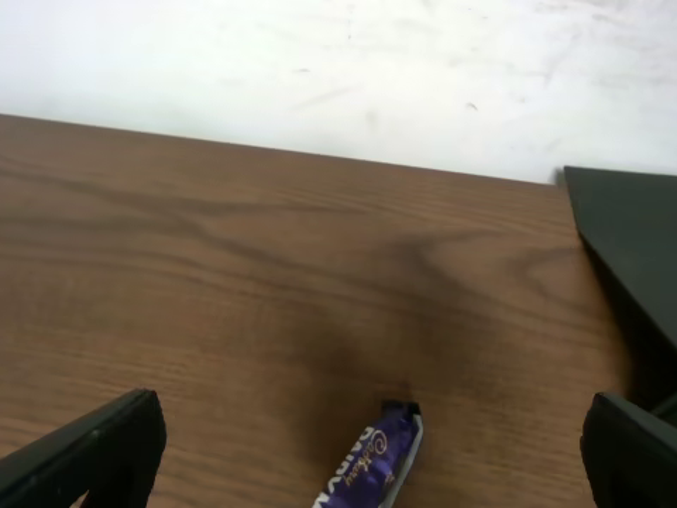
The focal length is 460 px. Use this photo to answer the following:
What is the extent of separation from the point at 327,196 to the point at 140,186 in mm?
165

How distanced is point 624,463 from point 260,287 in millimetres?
291

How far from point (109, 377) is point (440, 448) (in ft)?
0.712

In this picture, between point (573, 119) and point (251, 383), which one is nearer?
point (251, 383)

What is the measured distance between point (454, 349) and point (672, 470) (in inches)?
9.88

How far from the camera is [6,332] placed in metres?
0.329

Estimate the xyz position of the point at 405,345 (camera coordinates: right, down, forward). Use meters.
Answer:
(0.047, 0.063, 0.314)

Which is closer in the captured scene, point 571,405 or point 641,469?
point 641,469

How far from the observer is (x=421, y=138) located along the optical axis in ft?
1.425

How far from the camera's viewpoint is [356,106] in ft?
1.393

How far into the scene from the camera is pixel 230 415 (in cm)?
29.0

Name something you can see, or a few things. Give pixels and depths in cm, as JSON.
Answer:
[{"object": "bar", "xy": [374, 459], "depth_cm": 24.6}]

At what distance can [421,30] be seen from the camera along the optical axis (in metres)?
0.362

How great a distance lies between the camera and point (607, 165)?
1.345 ft

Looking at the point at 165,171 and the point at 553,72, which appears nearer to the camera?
the point at 553,72

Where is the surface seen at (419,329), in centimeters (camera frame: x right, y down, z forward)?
(5.8, 5.3, 32.1)

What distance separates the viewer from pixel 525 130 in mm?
404

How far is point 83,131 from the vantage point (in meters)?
0.462
